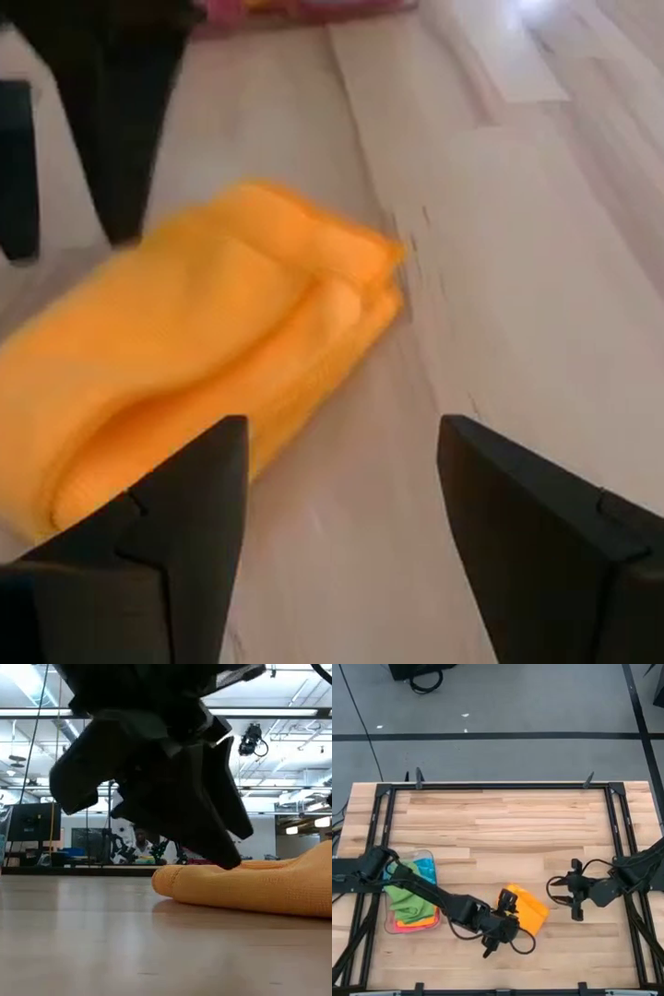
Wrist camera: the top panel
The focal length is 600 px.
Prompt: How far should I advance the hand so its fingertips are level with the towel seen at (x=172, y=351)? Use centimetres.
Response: 9.4 centimetres

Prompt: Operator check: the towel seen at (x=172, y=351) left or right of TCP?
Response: left

